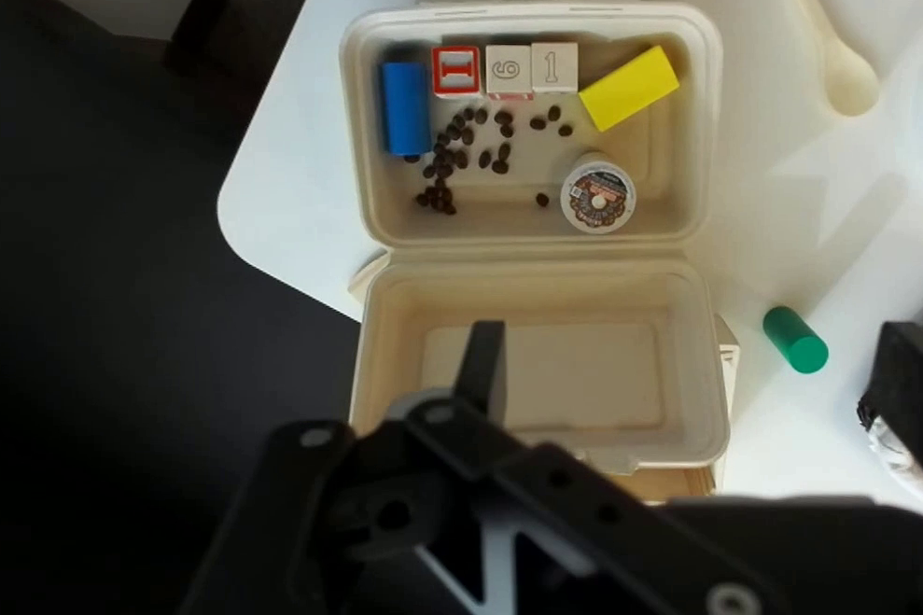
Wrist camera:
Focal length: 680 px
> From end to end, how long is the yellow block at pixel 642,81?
About 6.1cm.
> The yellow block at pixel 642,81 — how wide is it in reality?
It measures about 2.9cm.
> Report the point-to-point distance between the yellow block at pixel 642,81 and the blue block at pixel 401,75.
That's roughly 15.8cm.
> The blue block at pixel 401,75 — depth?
Its depth is about 45.1cm.
